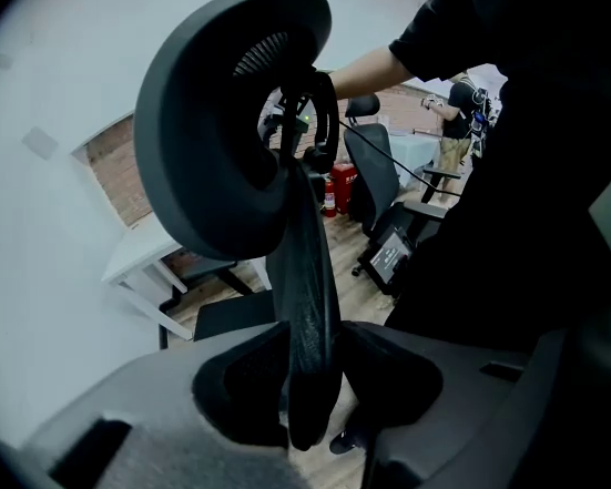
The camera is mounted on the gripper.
the depth at the red fire extinguisher @ x=329, y=200? Round it. Answer in a sentence.
Answer:
The camera's distance to the red fire extinguisher @ x=329, y=200 comes out to 1.8m.
Out of pixel x=349, y=228 and pixel x=352, y=257, which is closer in? Answer in a sentence.
Answer:
Pixel x=349, y=228 and pixel x=352, y=257 differ in depth, and the closer of them is pixel x=352, y=257.
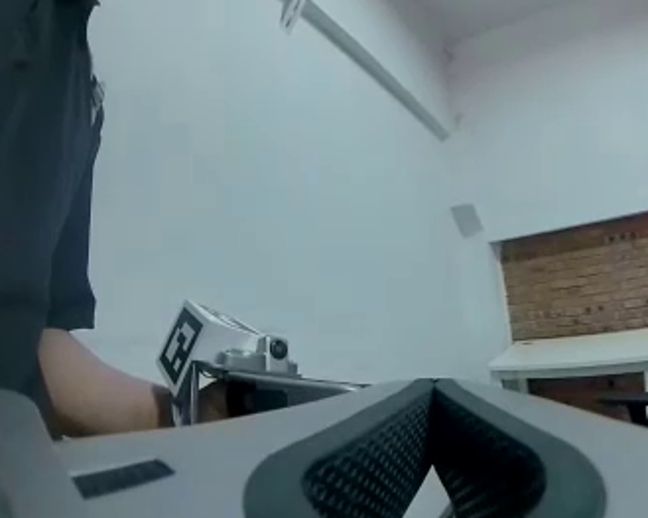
the depth at the desk @ x=582, y=353? Round it. Answer in a sentence.
Answer:
The camera's distance to the desk @ x=582, y=353 comes out to 1.0m.
Out of pixel x=320, y=192 and pixel x=442, y=331, which is closer in? Answer in a sentence.
Answer:
Pixel x=320, y=192 and pixel x=442, y=331 differ in depth, and the closer of them is pixel x=320, y=192.
